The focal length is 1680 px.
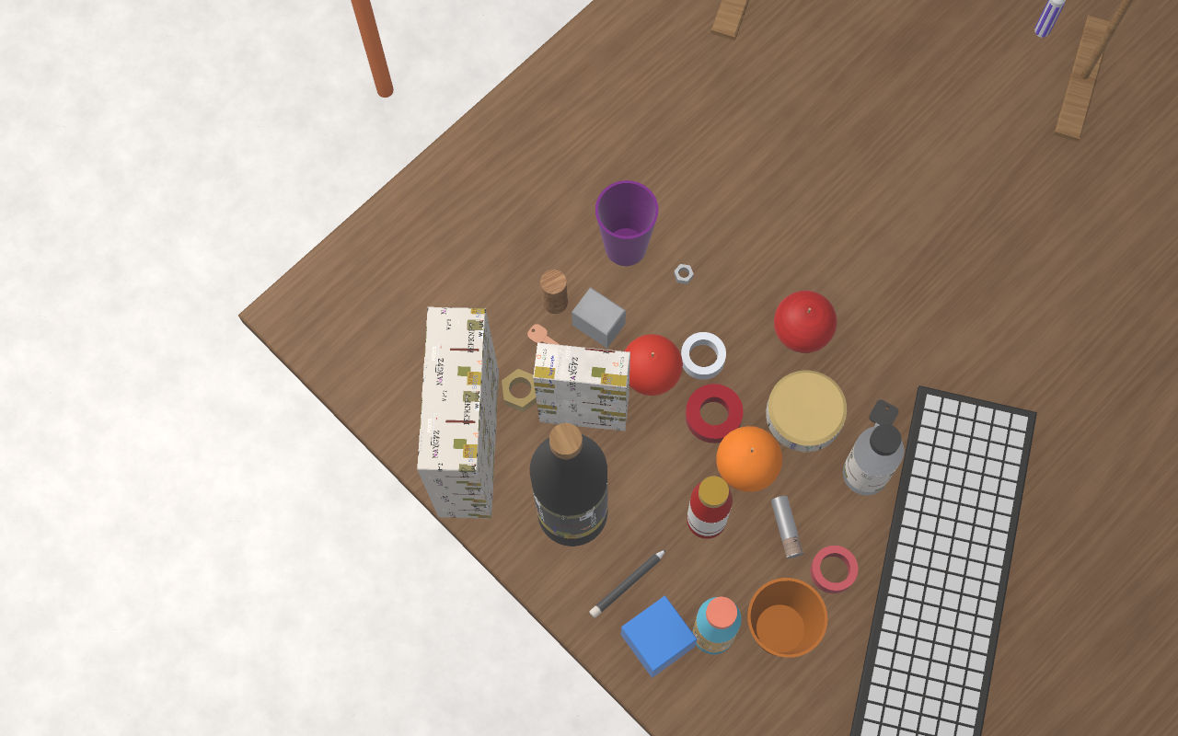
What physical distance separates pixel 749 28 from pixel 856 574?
66.4 centimetres

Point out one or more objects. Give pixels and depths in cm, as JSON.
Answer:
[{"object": "box", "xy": [582, 385], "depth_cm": 169.6}, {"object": "bottle", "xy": [710, 508], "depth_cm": 169.7}]

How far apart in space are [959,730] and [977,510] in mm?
235

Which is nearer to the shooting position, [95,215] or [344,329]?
[344,329]

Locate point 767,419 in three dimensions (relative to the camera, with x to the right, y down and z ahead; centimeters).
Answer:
(19.5, 5.7, 183.5)

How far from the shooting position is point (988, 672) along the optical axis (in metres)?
1.744

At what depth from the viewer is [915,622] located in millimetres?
1758

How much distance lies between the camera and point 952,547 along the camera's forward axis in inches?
70.11

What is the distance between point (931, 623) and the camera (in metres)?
1.760

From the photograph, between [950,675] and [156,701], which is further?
[156,701]

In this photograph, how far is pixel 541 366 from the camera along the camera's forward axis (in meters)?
1.691

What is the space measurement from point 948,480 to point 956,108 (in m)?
0.452

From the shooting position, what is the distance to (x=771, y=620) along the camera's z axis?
1773 mm

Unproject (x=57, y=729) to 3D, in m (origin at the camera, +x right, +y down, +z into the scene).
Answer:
(-0.793, 0.539, 2.505)

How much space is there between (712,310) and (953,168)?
1.080 ft

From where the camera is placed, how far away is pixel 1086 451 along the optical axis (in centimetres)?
182.9

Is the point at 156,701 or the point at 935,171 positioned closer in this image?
the point at 935,171

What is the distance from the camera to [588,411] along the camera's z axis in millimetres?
1783
